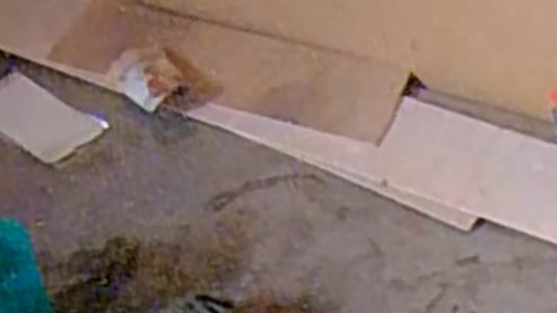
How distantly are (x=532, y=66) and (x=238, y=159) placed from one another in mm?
339

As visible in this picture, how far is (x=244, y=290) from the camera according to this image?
0.899m

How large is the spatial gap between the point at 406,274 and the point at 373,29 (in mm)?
364

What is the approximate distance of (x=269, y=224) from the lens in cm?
96.4

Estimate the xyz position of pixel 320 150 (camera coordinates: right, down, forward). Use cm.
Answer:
(4.4, -0.7, 104.0)

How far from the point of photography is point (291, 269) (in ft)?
3.013

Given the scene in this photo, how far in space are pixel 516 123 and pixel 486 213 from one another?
17.8cm

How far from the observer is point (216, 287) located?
899 mm

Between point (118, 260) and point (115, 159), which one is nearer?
point (118, 260)

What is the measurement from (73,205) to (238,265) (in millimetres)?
238

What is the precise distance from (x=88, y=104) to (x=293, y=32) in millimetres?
261

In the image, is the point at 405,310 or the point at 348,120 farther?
the point at 348,120

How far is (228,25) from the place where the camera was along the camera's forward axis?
3.912 feet

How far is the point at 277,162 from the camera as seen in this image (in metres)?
1.040

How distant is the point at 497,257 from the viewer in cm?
92.2

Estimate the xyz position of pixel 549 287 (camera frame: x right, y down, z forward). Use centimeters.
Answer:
(25.1, 12.1, 88.6)

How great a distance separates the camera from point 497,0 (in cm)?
107.6

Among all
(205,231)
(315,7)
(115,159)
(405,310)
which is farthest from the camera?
(315,7)

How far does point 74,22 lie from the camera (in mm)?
1251

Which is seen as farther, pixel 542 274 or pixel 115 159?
pixel 115 159

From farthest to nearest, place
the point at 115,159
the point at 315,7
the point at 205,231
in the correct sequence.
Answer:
the point at 315,7 > the point at 115,159 > the point at 205,231

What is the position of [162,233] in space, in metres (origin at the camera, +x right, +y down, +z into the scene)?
(-0.115, 0.077, 0.997)

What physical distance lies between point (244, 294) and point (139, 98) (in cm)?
29.4
